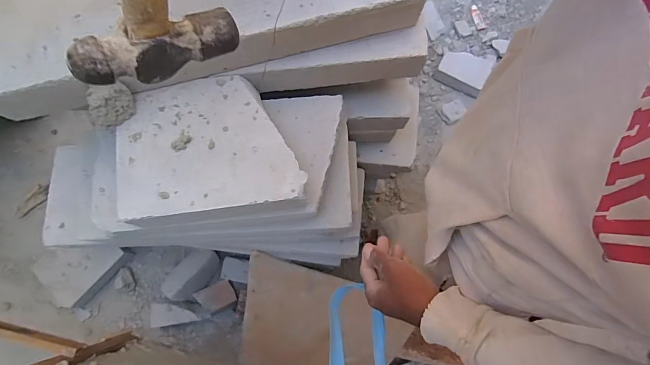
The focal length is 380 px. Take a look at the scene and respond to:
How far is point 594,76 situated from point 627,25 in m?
0.041

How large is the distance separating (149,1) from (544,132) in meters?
0.321

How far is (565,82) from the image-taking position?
0.314 meters

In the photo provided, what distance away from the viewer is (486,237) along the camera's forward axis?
1.318 ft

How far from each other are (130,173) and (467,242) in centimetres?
45.6

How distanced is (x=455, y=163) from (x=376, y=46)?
226mm

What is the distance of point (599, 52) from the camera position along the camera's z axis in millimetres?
285

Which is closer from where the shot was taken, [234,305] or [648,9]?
[648,9]

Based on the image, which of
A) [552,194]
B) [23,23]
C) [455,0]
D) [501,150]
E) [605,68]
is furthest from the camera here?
[455,0]

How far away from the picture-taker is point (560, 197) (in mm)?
309

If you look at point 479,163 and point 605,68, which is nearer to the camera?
point 605,68

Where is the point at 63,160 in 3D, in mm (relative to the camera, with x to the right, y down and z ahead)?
(-509, -44, 770)

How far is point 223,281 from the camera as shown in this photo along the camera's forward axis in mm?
1311

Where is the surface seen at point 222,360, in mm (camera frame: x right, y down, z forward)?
(-350, 612, 1314)

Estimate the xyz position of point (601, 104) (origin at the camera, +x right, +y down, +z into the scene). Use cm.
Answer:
(21.8, -6.2, 28.6)

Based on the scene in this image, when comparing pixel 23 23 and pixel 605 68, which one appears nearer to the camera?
pixel 605 68

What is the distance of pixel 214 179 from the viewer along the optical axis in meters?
0.532

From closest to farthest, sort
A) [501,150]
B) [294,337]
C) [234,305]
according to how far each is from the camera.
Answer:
[501,150]
[294,337]
[234,305]

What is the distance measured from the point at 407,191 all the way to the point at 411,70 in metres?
0.863

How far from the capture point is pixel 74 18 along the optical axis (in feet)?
1.637

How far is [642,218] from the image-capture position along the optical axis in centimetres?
21.7

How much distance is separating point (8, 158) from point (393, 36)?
5.133ft

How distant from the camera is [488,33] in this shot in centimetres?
156.3
